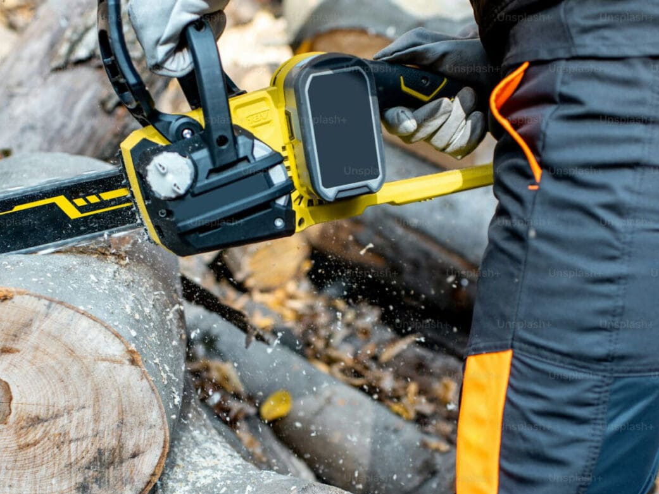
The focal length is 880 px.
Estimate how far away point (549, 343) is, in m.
0.737
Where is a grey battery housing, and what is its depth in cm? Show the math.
Position in the image: (335, 125)
Edge pixels: (321, 54), (350, 197)
Size in pixels = √((350 - 321)² + (197 - 54)²) = 146 px
True size ≈ 13.8 cm
Depth = focal length · true size / size in pixels = 880 · 13.8 / 146 = 83.2 cm
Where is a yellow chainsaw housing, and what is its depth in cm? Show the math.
Position in the image: (283, 141)
Edge pixels: (130, 135), (489, 184)
Size in pixels = √((489 - 130)² + (184 - 135)²) = 362 px
True size ≈ 36.0 cm
Depth = focal length · true size / size in pixels = 880 · 36.0 / 362 = 87.5 cm
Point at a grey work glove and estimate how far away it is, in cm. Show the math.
Position in the image: (443, 112)
Edge pixels: (435, 31), (456, 157)
Size in pixels = √((456 - 435)² + (157 - 31)²) = 128 px
True size ≈ 13.2 cm
Depth = focal length · true size / size in pixels = 880 · 13.2 / 128 = 90.8 cm
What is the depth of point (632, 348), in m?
0.732
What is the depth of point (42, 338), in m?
0.837
